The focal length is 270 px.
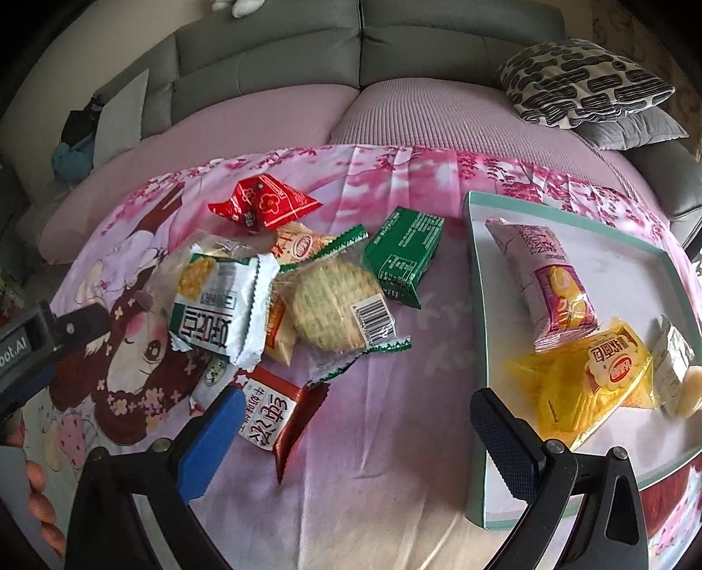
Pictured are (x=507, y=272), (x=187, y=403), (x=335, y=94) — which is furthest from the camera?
(x=335, y=94)

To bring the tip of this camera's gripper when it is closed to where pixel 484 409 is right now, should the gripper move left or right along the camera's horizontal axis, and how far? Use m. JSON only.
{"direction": "right", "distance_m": 0.048}

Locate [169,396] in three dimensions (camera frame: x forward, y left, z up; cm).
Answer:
(15.6, 13.7, -6.4)

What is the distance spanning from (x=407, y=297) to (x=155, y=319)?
0.211 metres

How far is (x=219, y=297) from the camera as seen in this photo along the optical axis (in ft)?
0.406

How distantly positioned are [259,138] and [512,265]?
462 millimetres

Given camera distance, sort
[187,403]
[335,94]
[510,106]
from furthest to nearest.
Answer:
[335,94] → [510,106] → [187,403]

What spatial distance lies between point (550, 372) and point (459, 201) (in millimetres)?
177

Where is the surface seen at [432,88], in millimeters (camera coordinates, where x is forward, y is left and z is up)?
(463, -183, 526)

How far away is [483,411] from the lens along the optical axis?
0.091 meters

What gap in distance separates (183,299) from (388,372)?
0.423 ft

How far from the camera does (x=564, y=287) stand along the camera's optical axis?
0.420ft

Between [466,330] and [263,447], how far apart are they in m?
0.138

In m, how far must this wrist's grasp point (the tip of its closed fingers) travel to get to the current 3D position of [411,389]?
0.037

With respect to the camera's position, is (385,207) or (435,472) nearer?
(435,472)

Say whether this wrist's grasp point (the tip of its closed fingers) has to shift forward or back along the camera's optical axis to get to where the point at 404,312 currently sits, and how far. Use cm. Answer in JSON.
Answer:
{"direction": "forward", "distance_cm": 4.4}

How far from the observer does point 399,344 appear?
0.154 m

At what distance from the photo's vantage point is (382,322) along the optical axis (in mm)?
143

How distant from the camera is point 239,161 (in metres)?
0.322

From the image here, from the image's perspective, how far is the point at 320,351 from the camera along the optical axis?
0.141 meters

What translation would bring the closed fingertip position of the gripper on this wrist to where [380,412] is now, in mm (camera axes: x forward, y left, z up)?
(14, -13, -21)

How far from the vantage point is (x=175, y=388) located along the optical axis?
15.9cm

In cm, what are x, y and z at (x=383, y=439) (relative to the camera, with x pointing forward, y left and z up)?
(13.5, -1.5, -7.1)

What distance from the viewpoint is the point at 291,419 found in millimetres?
126

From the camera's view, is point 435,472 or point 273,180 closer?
point 435,472

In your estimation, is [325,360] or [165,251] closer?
[325,360]

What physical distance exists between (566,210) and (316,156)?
0.998 ft
